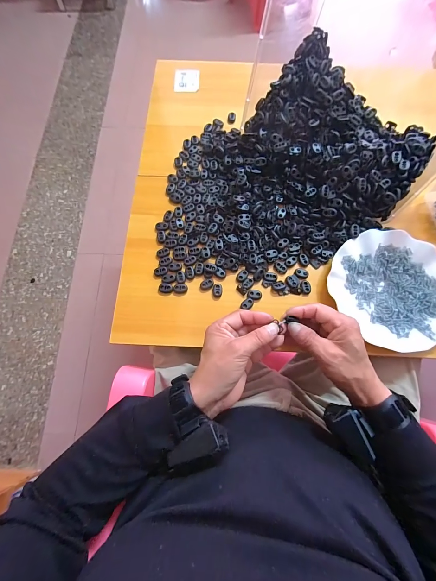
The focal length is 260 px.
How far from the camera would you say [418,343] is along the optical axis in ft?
1.219

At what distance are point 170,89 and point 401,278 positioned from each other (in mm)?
560

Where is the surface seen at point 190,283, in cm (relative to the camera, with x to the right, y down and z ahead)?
(-4.3, -1.1, 41.3)

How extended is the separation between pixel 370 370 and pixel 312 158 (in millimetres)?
327

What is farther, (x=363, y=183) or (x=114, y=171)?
(x=114, y=171)

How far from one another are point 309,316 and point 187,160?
350 mm

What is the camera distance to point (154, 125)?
19.81 inches

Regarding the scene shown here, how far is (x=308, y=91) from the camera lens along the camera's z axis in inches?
16.61

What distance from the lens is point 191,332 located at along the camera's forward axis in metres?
0.405

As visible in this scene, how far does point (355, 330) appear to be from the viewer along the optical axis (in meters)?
0.314

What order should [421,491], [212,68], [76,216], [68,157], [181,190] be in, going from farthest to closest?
[68,157]
[76,216]
[212,68]
[181,190]
[421,491]

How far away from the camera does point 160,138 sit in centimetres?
49.3

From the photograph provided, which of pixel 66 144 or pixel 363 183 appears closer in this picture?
pixel 363 183

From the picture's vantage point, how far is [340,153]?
40.6 cm

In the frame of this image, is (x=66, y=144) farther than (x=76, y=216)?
Yes

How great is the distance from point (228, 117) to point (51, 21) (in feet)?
6.047

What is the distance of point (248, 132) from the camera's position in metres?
0.453

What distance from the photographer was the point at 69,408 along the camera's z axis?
79.8 cm

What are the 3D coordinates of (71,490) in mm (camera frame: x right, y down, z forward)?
(-154, 209, 277)

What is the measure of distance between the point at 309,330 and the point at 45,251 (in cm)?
100.6

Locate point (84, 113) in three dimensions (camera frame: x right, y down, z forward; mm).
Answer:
(-600, -794, 1188)

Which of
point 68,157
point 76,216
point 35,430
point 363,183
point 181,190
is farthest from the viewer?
point 68,157

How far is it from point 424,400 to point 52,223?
1494 mm
